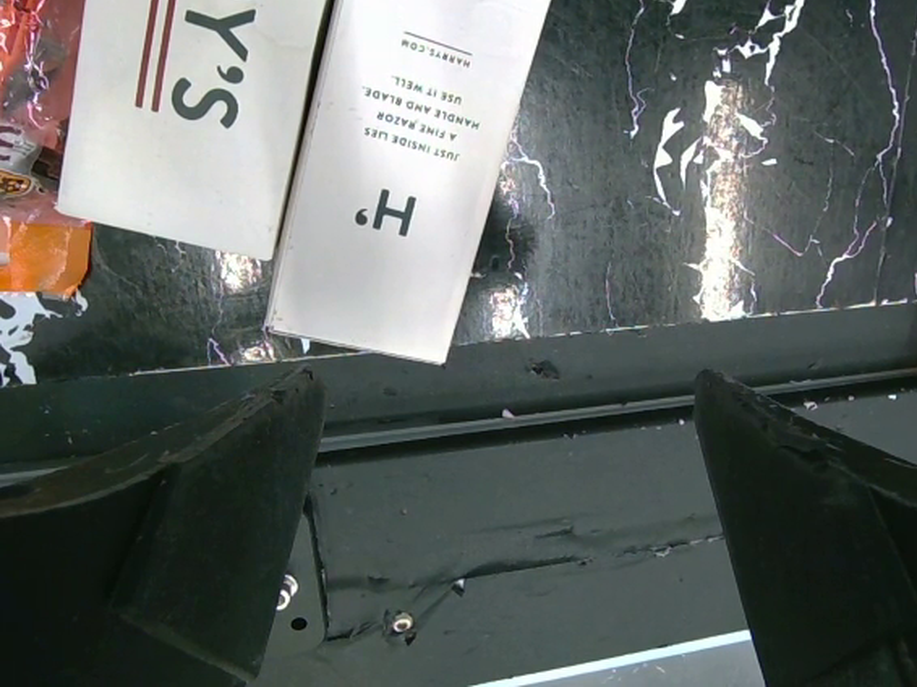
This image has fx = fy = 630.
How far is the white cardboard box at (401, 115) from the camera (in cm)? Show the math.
Real size ≈ 5.4 cm
Opposite edges: (317, 96), (505, 139)
Size in pixels = √((505 − 317)² + (139 − 96)²) = 193 px
Depth = focal length × real size / size in pixels = 630 × 5.4 / 193 = 17.6 cm
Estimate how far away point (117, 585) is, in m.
0.071
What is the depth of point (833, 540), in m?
0.087
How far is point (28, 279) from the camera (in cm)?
20.1
